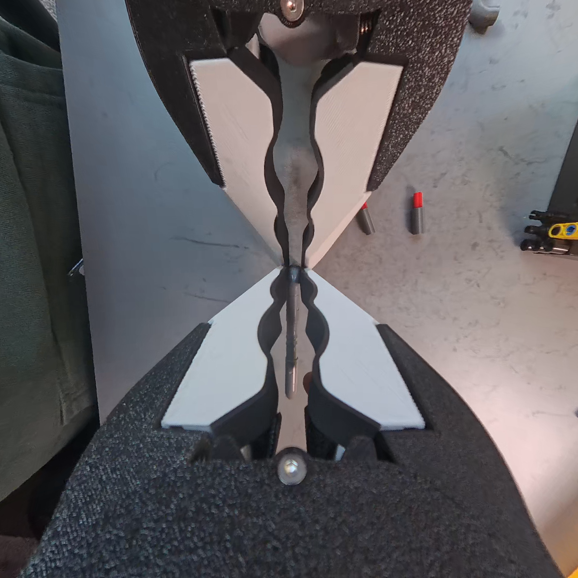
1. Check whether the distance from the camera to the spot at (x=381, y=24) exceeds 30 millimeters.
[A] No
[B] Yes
B
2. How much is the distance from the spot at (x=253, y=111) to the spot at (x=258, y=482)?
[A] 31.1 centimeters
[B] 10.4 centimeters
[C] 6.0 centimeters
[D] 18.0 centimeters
B
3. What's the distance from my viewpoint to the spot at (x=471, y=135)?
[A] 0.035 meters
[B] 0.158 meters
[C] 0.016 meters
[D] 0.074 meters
B
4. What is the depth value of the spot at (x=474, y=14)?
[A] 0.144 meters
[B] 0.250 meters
A
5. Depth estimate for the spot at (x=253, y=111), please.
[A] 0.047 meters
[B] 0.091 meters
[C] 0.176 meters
B
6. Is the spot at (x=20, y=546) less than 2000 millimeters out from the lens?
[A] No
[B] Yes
B
